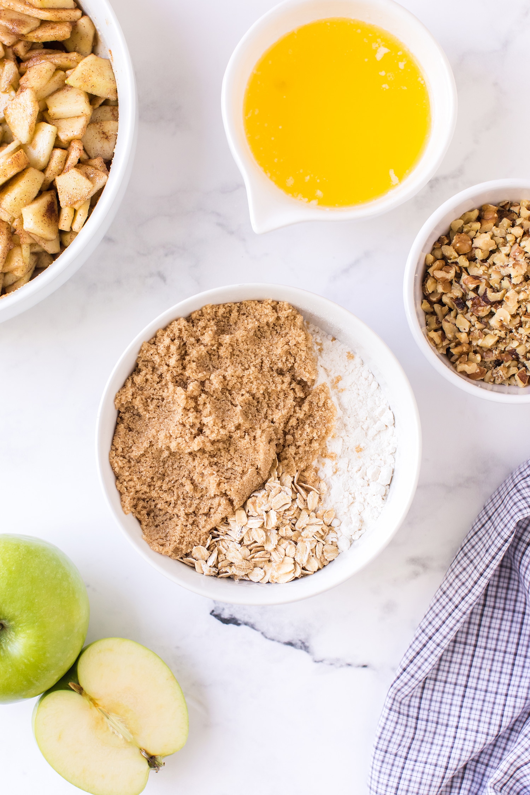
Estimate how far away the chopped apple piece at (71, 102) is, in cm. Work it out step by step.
Endpoints: (46, 102), (89, 102)
True size ≈ 2.1 cm
Size in pixels = 89 − 46 = 43 px
Focal length ≈ 1430 px
Depth = focal length × true size / size in pixels = 1430 × 2.1 / 43 = 69.8 cm
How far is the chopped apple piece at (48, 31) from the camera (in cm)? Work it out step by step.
Endpoints: (24, 35), (70, 34)
True size ≈ 2.3 cm
Size in pixels = √((70 − 24)² + (35 − 34)²) = 46 px
Depth = focal length × true size / size in pixels = 1430 × 2.3 / 46 = 71.5 cm
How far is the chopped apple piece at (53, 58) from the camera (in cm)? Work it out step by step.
Endpoints: (20, 65), (82, 59)
True size ≈ 3.1 cm
Size in pixels = √((82 − 20)² + (65 − 59)²) = 62 px
Depth = focal length × true size / size in pixels = 1430 × 3.1 / 62 = 71.5 cm
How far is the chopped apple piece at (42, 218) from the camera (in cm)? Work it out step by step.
Endpoints: (47, 191), (47, 240)
True size ≈ 2.4 cm
Size in pixels = 240 − 191 = 49 px
Depth = focal length × true size / size in pixels = 1430 × 2.4 / 49 = 70.0 cm
